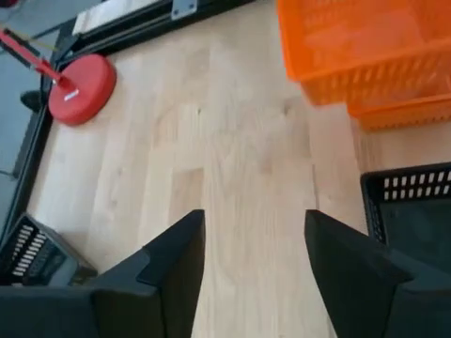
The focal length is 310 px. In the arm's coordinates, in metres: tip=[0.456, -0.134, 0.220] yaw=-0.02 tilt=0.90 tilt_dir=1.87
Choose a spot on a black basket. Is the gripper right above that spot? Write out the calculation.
Black basket: pixel (450, 221)
Where the gripper would land: (324, 291)
Gap right in the image ≈ 0.117 m
Gap up in the image ≈ 0.052 m
Image right, in the arm's axes = (cos(yaw), sin(yaw)) = (cos(-0.02), sin(-0.02)) = (1.000, -0.020)
Image up, in the arm's axes = (-sin(yaw), cos(yaw)) = (0.020, 1.000)
Move = gap right × image right + gap up × image up = 0.117 × (1.000, -0.020) + 0.052 × (0.020, 1.000) = (0.118, 0.050) m
Goal = tip + move = (0.456, -0.134) + (0.118, 0.050) = (0.574, -0.084) m
Distance to move = √(0.118² + 0.050²) = 0.128 m
Lined up (within 0.02 m)? 0.128 ≥ 0.02, so no
